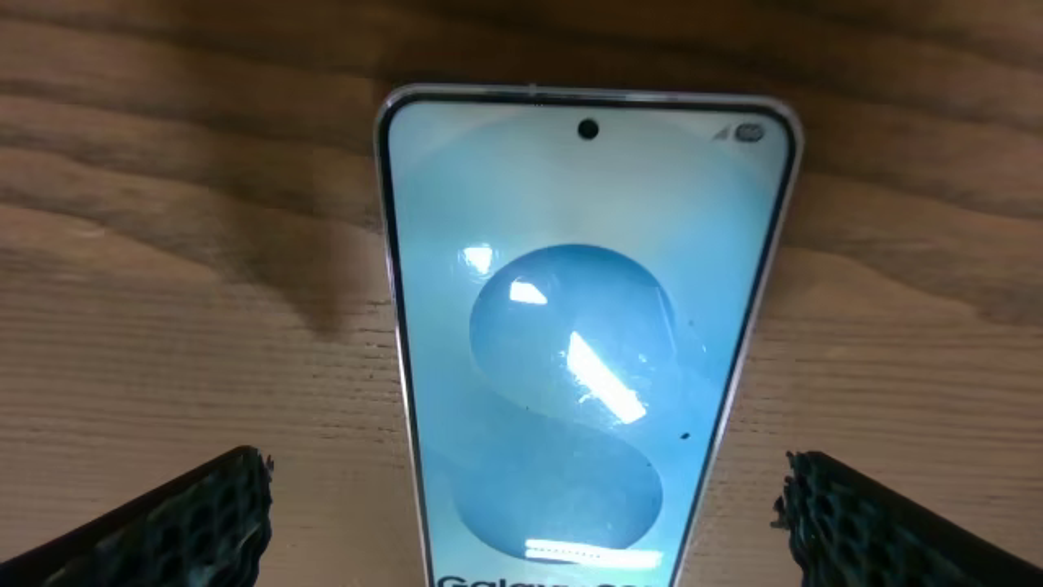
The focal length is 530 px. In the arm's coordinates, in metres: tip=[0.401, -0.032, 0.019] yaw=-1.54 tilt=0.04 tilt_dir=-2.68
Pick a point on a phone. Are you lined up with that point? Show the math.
Phone: at (584, 203)
Going straight down, the gripper lands at: (519, 404)
Offset right in the picture ≈ 0.010 m
Offset up in the picture ≈ 0.046 m
Picture right, in the arm's axes = (cos(yaw), sin(yaw)) = (cos(-1.54), sin(-1.54)) = (0.031, -1.000)
Picture up, in the arm's axes = (-sin(yaw), cos(yaw)) = (1.000, 0.031)
Move = offset right * picture right + offset up * picture up = 0.010 * (0.031, -1.000) + 0.046 * (1.000, 0.031) = (0.046, -0.009) m
Goal = tip + move = (0.401, -0.032) + (0.046, -0.009) = (0.447, -0.041) m
Length of the move = sqrt(0.046^2 + (-0.009)^2) = 0.047 m
Lined up (within 0.02 m)? 0.047 >= 0.02, so no
